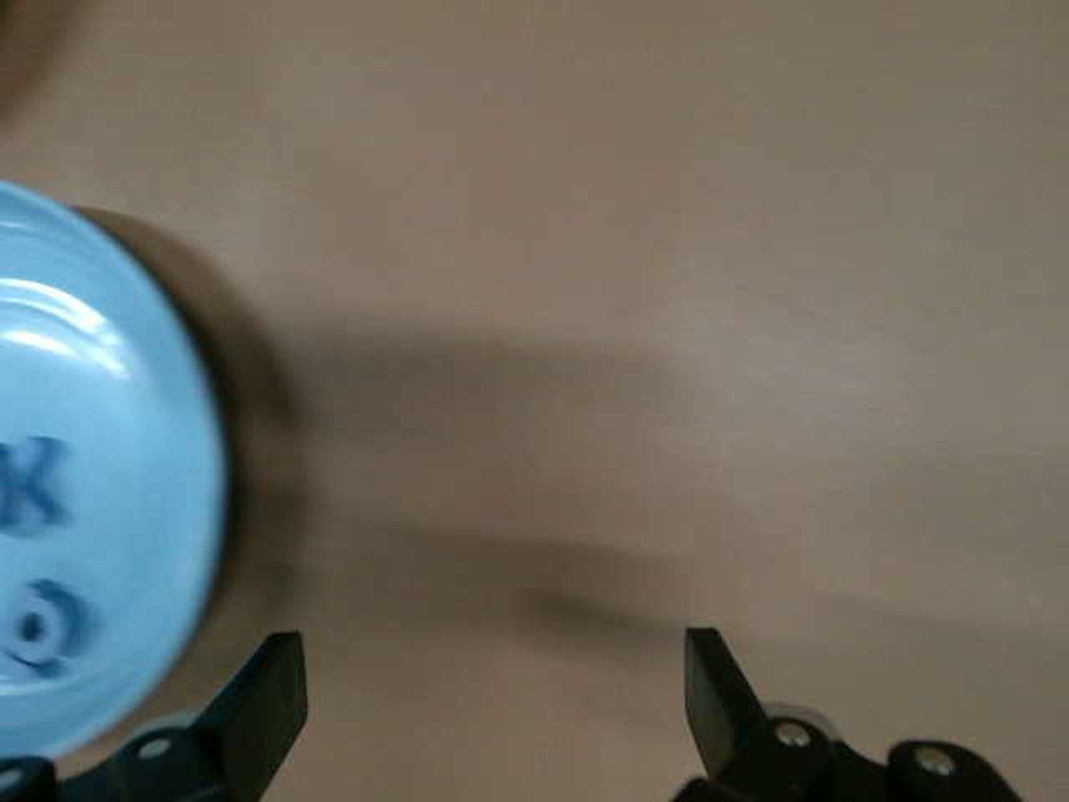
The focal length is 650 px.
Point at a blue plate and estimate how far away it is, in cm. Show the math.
Location: (112, 455)
Opposite edges: (113, 243), (113, 722)
Apparent size = 722 − 243 = 479 px
True size ≈ 15.6 cm
Depth = focal length × true size / apparent size = 650 × 15.6 / 479 = 21.2 cm
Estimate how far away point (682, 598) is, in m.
0.207
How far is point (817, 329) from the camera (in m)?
0.199
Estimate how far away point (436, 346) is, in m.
0.212
